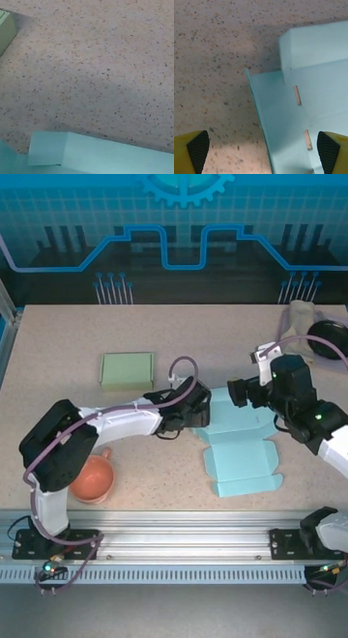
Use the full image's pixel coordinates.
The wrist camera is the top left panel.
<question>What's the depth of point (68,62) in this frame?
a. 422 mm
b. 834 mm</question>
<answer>a</answer>
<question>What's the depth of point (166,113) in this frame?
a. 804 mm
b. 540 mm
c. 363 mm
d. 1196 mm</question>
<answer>c</answer>
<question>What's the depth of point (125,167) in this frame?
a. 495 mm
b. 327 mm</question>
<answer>b</answer>
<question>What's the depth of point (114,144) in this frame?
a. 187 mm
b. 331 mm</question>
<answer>b</answer>
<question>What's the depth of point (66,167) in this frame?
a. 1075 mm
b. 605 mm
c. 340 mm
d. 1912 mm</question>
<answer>c</answer>
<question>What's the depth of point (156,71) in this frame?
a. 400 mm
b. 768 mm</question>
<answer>a</answer>
